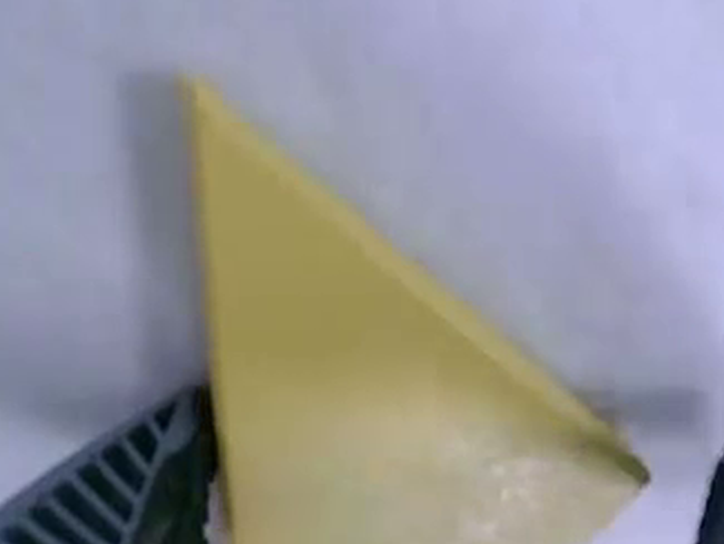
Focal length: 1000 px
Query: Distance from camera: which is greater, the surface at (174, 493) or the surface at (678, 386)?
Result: the surface at (678, 386)
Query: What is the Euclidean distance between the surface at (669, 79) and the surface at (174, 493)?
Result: roughly 2.9 in
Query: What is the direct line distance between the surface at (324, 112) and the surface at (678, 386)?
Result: roughly 2.3 in
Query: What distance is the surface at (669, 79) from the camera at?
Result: roughly 4.7 in
